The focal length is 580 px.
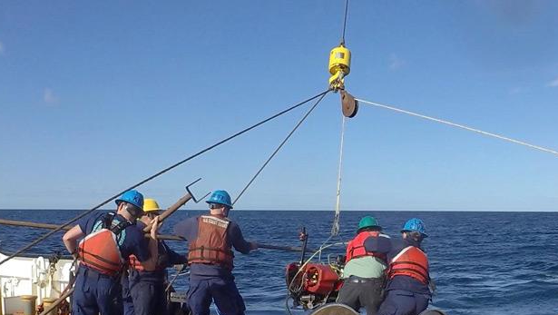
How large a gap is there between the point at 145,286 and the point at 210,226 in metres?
0.92

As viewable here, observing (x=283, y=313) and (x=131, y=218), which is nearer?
(x=131, y=218)

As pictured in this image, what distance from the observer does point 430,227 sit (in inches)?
2621

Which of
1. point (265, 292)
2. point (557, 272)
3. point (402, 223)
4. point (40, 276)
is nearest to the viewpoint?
point (40, 276)

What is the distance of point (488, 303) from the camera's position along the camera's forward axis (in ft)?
54.3

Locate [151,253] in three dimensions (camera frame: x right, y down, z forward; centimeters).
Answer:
(-126, 95, 570)

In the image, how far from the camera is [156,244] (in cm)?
589

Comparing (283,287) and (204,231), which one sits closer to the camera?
(204,231)

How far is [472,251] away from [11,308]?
28148mm

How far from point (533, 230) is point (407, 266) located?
55.6m

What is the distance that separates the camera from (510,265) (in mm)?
25116

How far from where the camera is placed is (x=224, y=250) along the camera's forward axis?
5879mm

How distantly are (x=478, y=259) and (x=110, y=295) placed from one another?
25622 mm

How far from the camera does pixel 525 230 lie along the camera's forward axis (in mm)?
55874

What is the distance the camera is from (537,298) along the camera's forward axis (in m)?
17.4

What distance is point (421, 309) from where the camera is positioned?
5600mm

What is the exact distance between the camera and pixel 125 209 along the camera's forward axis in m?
5.39

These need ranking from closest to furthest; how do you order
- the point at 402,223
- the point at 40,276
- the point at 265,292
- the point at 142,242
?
the point at 142,242
the point at 40,276
the point at 265,292
the point at 402,223

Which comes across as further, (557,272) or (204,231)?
(557,272)

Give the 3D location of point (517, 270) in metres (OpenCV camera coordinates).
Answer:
(9.53, 4.50, 23.39)

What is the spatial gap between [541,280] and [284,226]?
164 ft

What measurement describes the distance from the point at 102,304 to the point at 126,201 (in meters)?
0.95

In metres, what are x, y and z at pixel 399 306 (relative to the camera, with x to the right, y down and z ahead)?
(1.15, 1.42, 5.53)
